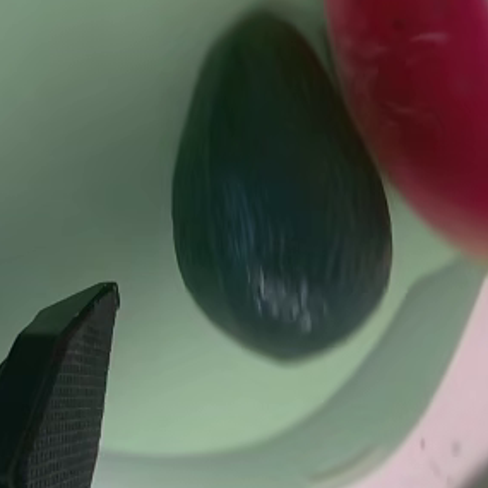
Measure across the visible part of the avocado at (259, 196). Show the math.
Real size ≈ 6.1 cm
Endpoints: (174, 238), (363, 145)
Size in pixels = √((363 - 174)² + (238 - 145)²) = 211 px
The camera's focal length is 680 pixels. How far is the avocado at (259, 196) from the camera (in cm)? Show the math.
Distance = focal length · real size / size in pixels = 680 · 6.1 / 211 = 19.7 cm
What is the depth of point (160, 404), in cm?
21.8
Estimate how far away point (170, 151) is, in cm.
20.5
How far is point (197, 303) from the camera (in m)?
0.204
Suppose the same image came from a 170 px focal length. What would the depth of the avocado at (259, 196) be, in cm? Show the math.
Distance = focal length · real size / size in pixels = 170 · 6.1 / 211 = 4.9 cm
